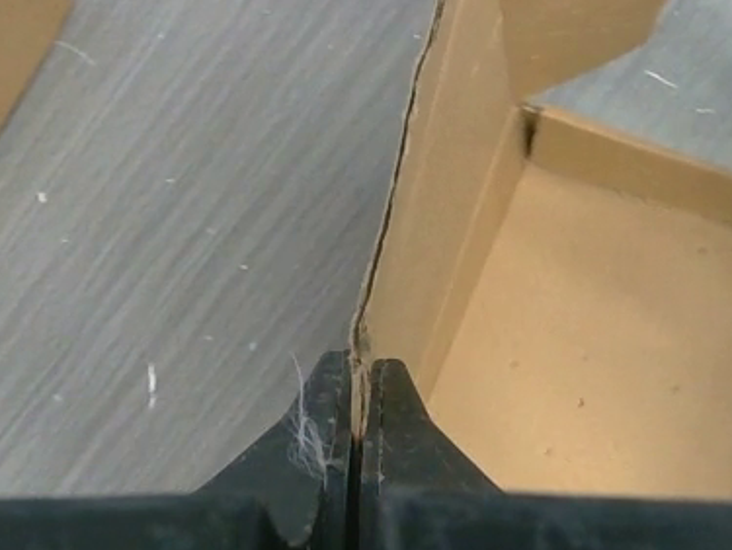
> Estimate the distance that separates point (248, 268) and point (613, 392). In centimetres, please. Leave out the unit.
19.7
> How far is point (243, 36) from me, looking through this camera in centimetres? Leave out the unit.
41.2
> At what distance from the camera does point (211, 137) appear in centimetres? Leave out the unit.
41.3
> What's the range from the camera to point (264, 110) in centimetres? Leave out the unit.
41.0
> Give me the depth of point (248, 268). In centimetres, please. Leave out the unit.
41.0
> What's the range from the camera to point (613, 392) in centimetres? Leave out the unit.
37.4
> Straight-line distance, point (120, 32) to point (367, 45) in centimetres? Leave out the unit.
13.9
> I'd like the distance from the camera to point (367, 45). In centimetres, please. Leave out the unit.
40.3
